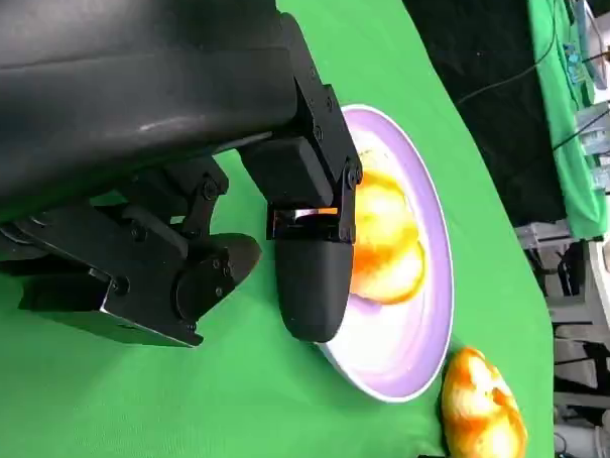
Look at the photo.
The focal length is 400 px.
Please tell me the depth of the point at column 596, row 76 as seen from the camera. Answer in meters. ~1.221 meters
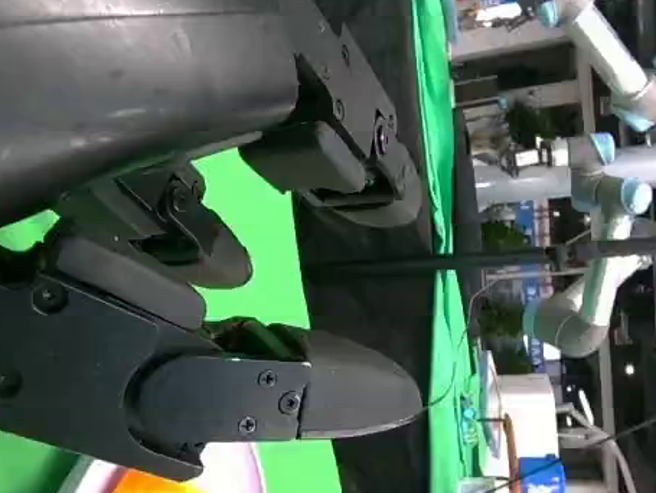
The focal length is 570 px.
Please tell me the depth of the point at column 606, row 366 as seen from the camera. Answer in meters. ~5.449 meters
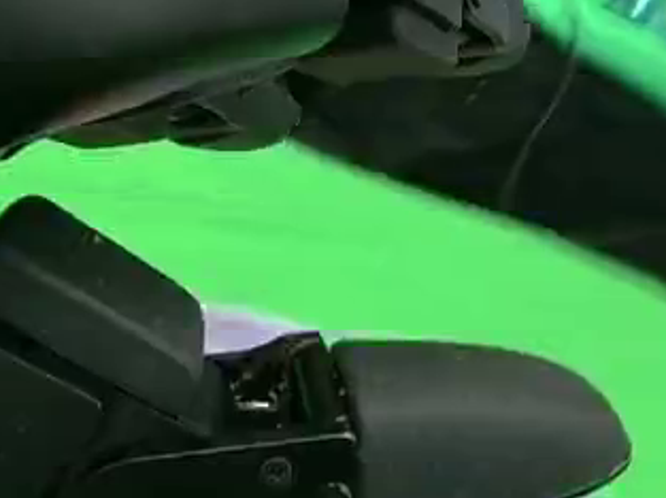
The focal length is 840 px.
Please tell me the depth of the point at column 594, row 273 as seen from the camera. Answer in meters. ~0.470 meters
